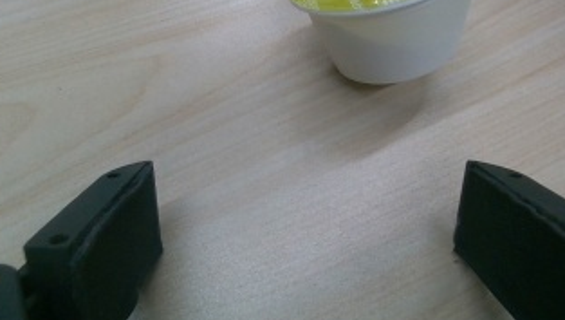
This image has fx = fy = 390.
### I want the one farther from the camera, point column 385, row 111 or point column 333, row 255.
point column 385, row 111

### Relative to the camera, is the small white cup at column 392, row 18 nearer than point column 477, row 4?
Yep

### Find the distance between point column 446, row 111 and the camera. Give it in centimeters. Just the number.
13.2

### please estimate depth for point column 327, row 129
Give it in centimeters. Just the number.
12.8

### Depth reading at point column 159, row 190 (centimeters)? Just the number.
11.5

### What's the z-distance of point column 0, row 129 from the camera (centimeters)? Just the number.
12.5

